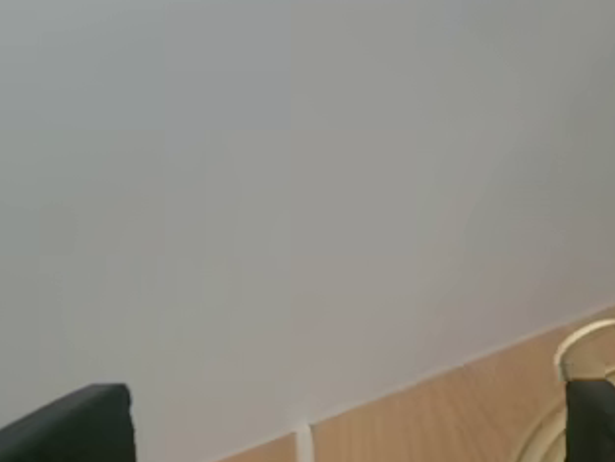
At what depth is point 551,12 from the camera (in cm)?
39.5

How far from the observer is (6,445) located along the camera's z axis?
3.79 inches

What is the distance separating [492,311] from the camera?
51.4 cm

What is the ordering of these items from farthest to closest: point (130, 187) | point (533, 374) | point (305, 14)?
point (533, 374) → point (130, 187) → point (305, 14)

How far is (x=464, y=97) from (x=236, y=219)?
0.496 ft

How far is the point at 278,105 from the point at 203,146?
0.048 m

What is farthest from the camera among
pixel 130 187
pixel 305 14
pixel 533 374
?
pixel 533 374

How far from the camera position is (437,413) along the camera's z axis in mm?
517

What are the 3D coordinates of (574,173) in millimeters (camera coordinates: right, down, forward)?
(164, -35, 453)

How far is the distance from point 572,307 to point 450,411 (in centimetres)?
11.1

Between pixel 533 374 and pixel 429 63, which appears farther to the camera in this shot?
pixel 533 374

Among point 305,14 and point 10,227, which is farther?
point 10,227

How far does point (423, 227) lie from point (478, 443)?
0.144 meters

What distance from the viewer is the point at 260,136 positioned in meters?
0.433

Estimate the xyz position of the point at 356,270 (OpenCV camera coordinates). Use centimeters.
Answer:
(3.2, 2.5, 48.9)

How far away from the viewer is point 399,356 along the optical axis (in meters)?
0.533

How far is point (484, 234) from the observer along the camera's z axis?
0.477 metres

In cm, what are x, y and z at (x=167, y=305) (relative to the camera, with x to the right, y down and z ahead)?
(-8.5, 4.7, 49.9)

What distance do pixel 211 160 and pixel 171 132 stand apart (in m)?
0.026

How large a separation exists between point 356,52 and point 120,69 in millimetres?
121

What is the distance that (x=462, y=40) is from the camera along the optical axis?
403 mm

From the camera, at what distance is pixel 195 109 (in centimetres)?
42.2

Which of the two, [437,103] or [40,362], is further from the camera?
[40,362]
